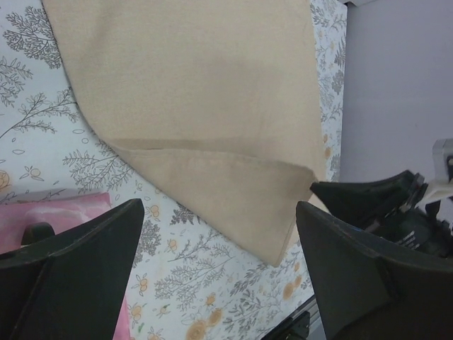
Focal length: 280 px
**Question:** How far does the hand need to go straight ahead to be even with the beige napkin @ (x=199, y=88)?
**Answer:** Looks like 253 mm.

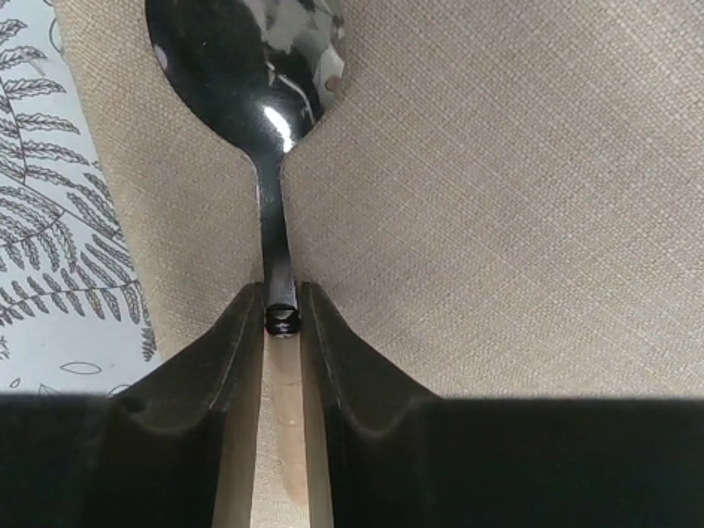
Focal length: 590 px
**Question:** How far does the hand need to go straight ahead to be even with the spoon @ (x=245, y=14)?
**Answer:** Looks like 18 mm.

